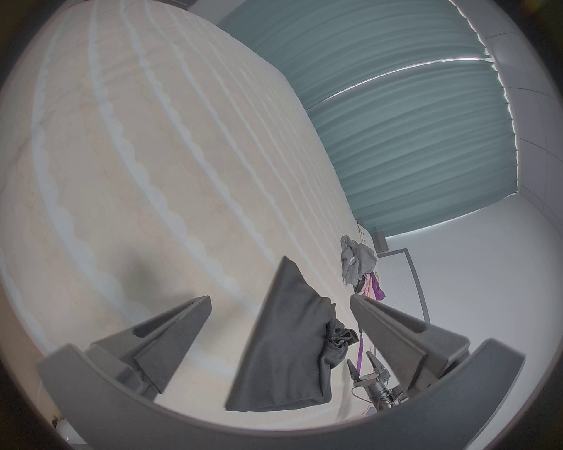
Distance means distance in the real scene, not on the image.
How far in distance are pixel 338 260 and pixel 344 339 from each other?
0.29 m

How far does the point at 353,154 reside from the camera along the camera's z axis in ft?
4.44

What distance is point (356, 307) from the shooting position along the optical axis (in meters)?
0.08

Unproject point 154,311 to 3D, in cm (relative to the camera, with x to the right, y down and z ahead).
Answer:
(-9.9, 6.8, 8.8)

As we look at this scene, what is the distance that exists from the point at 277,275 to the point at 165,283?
0.507 feet

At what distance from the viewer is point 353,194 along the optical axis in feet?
5.21

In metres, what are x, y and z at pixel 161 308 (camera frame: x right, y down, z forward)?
(-0.096, 0.068, 0.093)

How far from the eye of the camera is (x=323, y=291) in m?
0.35

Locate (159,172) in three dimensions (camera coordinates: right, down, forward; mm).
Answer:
(-118, -51, 119)

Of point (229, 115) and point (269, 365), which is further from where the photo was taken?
point (229, 115)

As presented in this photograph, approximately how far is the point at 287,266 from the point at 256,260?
6.3 centimetres

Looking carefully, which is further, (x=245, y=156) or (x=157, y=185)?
(x=245, y=156)

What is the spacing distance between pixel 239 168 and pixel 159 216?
5.44 inches

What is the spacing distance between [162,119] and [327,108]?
5.144 feet

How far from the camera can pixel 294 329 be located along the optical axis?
0.639 feet

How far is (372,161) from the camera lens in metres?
1.31

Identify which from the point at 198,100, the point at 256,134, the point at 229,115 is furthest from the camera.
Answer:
the point at 256,134

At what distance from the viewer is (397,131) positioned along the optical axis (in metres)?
1.06

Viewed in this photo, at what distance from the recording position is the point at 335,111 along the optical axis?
3.892ft

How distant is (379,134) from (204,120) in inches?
62.59

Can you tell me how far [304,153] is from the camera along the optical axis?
0.53 metres

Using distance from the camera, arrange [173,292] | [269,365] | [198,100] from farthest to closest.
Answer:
[198,100]
[269,365]
[173,292]

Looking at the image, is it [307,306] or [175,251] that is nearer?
[175,251]
